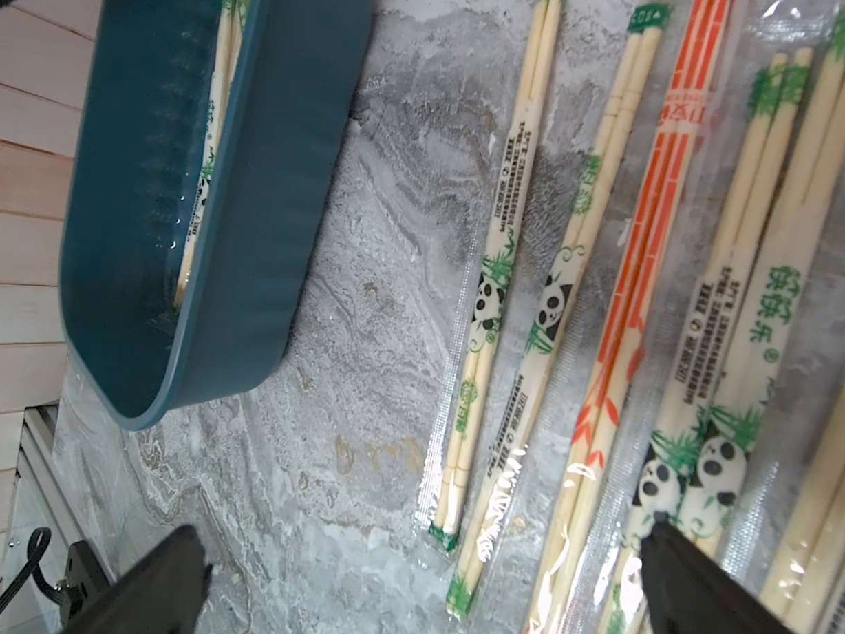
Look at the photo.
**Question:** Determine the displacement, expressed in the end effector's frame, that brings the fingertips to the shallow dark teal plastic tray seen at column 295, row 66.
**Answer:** Go 5.4 centimetres left, 8.0 centimetres up and 13.7 centimetres forward.

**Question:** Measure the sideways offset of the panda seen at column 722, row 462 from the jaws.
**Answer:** 7.8 centimetres right, more or less.

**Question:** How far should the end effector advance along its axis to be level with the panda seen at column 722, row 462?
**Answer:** About 2.9 centimetres, forward only.

